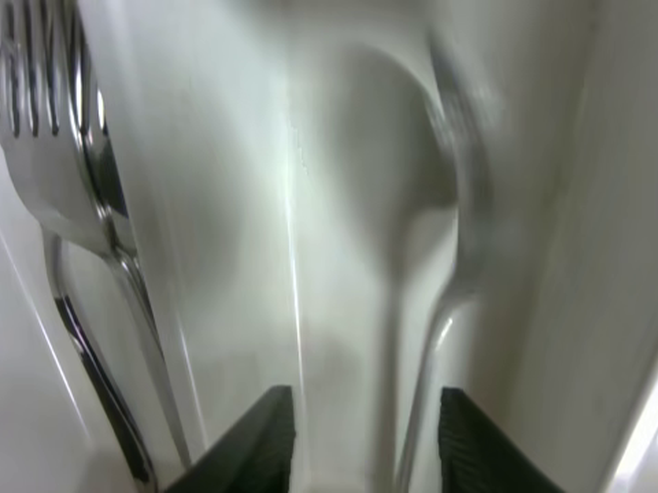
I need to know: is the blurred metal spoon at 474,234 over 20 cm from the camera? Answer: no
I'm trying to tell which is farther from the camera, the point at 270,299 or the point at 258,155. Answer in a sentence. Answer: The more distant is the point at 270,299.
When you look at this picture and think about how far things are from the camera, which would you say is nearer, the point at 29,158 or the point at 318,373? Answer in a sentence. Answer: That would be the point at 29,158.
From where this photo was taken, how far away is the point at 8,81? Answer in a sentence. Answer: That's 12.4 cm.
